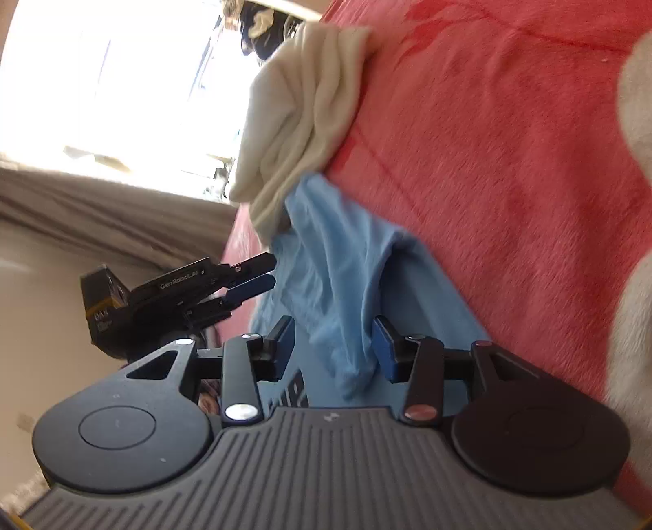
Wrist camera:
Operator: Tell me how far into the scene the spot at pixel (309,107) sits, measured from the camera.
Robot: The depth of the spot at pixel (309,107) is 0.322 metres.
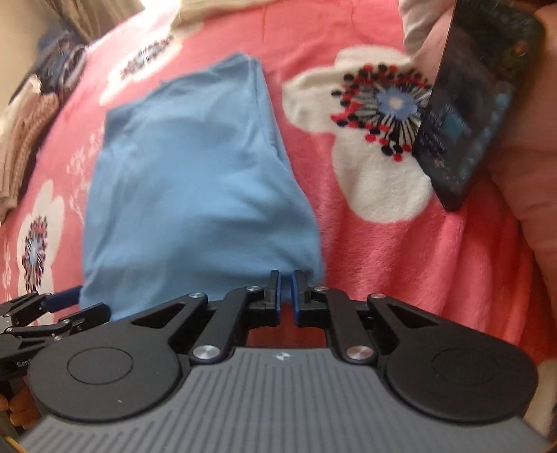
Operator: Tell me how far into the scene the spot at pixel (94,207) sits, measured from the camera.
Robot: The depth of the spot at pixel (94,207) is 0.229 metres.
